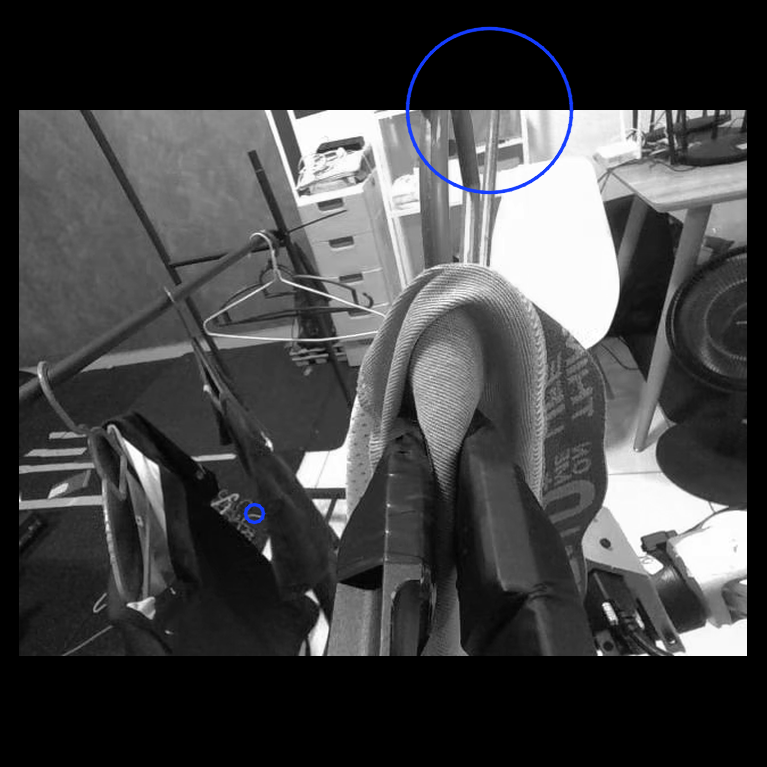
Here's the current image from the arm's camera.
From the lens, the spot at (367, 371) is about 10.0 cm away.
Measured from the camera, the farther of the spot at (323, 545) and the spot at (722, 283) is the spot at (722, 283).
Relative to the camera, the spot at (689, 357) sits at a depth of 98.4 cm.
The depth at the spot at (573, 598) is 6.1 cm.
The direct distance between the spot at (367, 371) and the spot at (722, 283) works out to 108.6 cm.
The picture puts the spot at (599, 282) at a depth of 110.1 cm.
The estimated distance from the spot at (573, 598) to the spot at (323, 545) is 64.3 cm.
